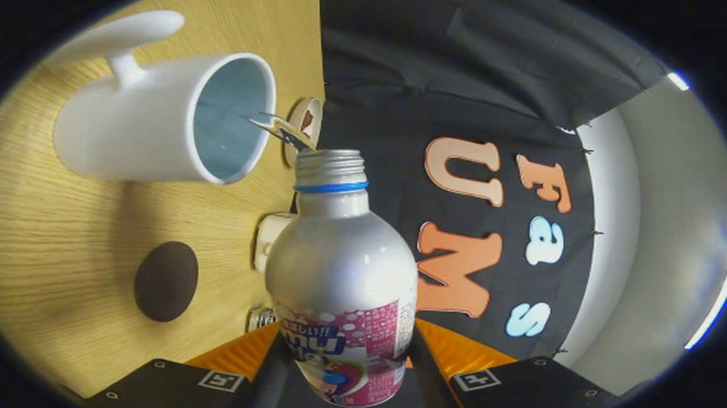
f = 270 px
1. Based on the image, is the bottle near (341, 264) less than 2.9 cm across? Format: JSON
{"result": false}
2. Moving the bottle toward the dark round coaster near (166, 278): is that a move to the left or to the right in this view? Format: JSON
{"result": "left"}
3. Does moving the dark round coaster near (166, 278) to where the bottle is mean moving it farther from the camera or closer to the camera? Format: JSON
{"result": "closer"}
